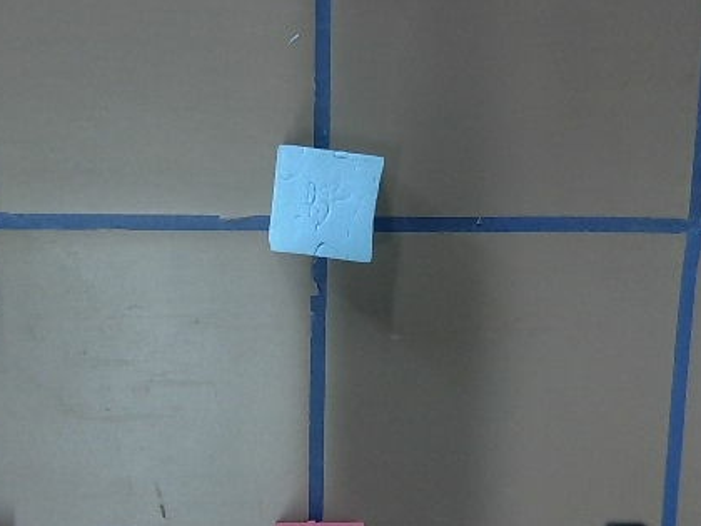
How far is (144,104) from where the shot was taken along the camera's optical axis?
47.4 centimetres

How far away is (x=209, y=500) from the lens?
513 mm

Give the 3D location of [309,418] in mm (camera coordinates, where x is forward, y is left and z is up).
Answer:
(510, 27, -103)

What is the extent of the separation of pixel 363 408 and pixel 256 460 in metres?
0.079

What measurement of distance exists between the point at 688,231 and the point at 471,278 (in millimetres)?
142

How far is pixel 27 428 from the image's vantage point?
1.632 ft

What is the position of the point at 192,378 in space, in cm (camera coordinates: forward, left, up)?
(50.0, 10.3, -7.5)

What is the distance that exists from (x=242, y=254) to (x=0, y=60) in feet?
0.626

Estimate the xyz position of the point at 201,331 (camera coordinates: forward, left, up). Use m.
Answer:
(0.496, 0.097, -0.044)

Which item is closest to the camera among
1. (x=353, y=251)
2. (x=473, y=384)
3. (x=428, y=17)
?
(x=353, y=251)

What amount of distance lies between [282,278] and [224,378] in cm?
7.7

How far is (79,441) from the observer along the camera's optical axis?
50.1 cm

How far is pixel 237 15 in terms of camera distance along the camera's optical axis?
47.0cm

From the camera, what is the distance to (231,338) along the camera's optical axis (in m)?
0.499

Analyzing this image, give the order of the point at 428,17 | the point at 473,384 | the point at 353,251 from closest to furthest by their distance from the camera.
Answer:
the point at 353,251 → the point at 428,17 → the point at 473,384

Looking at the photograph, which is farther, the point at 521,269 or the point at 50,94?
the point at 521,269

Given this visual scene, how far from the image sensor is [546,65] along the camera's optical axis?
0.488m

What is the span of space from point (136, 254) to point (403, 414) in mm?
203

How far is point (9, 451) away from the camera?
0.499 metres

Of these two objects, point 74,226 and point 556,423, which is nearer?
point 74,226

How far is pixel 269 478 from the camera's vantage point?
0.514m

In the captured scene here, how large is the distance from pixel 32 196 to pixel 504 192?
0.981 ft
